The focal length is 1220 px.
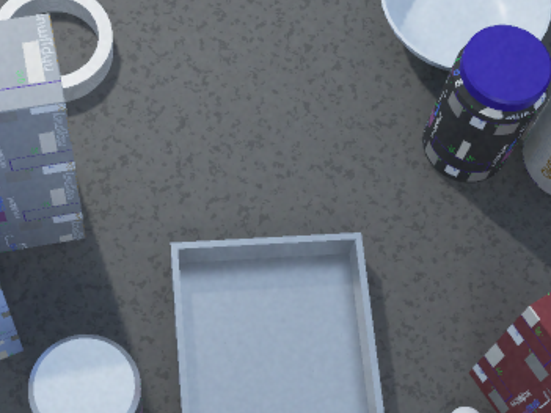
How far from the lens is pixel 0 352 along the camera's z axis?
35.23 inches

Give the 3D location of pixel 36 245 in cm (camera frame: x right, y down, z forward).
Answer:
(-18.6, 3.1, 94.6)

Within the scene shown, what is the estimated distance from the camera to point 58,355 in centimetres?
80.3

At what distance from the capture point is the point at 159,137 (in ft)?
3.26

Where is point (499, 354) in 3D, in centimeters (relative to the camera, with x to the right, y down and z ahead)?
(16.0, 10.5, 86.8)

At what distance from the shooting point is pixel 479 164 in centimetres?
96.3

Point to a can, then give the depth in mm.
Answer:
(87,402), 793 mm

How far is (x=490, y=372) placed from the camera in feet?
2.95

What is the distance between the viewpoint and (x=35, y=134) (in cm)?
77.5

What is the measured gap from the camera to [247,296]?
3.098ft

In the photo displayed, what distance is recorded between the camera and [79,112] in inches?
39.21

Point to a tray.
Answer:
[275, 349]
